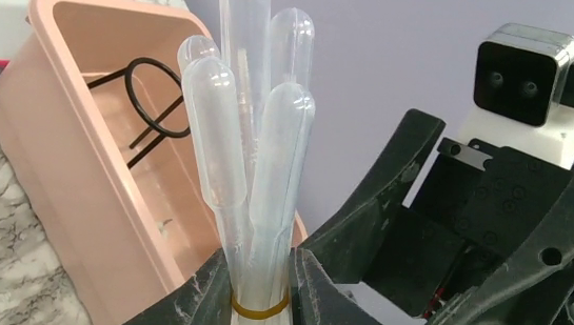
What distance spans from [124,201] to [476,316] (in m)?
0.24

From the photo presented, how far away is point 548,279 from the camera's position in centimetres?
19.3

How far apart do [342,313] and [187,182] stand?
0.47m

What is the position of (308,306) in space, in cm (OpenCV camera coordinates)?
(0.4, 3.0, 9.3)

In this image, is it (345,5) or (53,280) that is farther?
(345,5)

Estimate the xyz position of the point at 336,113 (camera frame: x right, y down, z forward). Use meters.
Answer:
(0.081, -0.080, 0.758)

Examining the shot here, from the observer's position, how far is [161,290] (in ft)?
1.08

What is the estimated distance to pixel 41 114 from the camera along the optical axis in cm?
35.6

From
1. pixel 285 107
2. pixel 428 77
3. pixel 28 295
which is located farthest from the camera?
pixel 428 77

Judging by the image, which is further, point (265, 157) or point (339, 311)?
point (265, 157)

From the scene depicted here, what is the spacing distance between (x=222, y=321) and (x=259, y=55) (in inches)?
2.84

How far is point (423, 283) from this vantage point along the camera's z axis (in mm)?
236

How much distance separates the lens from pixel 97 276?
37.4 cm

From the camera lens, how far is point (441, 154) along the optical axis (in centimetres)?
25.4

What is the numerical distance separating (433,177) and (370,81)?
491mm

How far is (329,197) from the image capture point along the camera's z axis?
2.616 feet

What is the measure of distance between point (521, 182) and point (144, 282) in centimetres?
26.5

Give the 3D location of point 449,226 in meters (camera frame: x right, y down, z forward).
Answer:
(0.086, 0.034, 0.241)

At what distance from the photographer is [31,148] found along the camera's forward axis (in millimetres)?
377

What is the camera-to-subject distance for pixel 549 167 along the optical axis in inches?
8.44

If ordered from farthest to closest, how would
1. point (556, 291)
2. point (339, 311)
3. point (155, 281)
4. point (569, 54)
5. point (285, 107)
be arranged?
point (155, 281) > point (569, 54) > point (556, 291) > point (285, 107) > point (339, 311)

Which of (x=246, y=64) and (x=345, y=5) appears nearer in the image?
(x=246, y=64)

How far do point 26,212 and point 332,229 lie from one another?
12.65 inches
